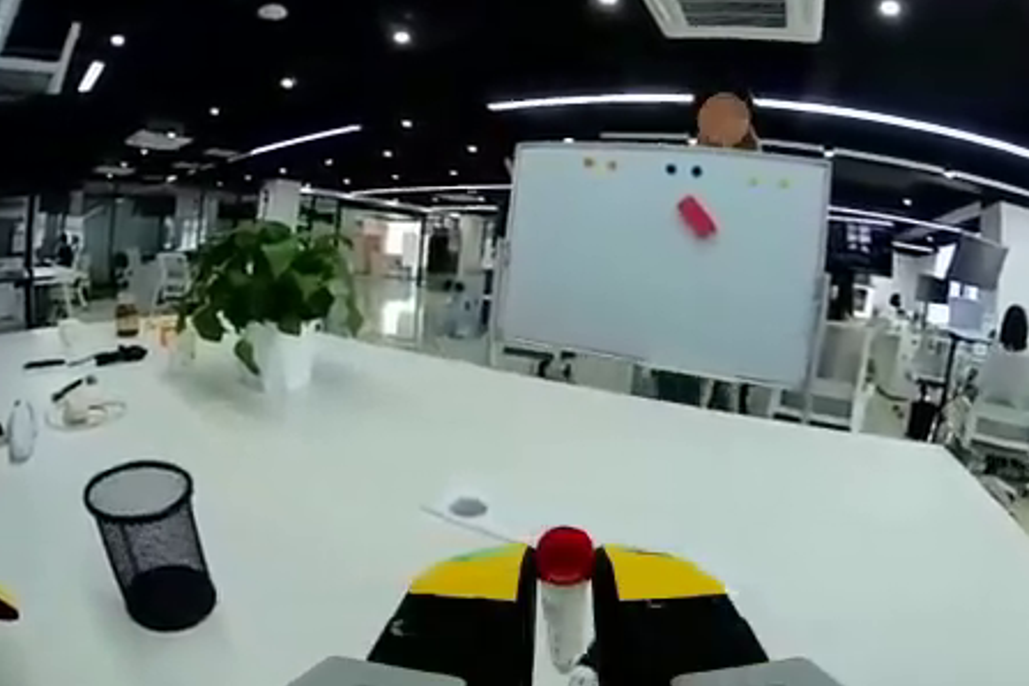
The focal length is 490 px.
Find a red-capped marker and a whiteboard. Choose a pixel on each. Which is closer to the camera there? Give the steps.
Red-capped marker: at (567, 551), depth ≈ 10.7 cm
Whiteboard: at (608, 275), depth ≈ 132.2 cm
Comparison: 10.7 < 132.2
Closer to the camera: red-capped marker
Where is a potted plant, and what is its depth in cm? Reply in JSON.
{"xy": [270, 281], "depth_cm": 68.3}
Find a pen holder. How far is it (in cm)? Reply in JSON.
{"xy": [157, 493], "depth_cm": 26.1}
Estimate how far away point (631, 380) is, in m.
3.323
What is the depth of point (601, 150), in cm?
129.8
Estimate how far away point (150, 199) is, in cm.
403.6
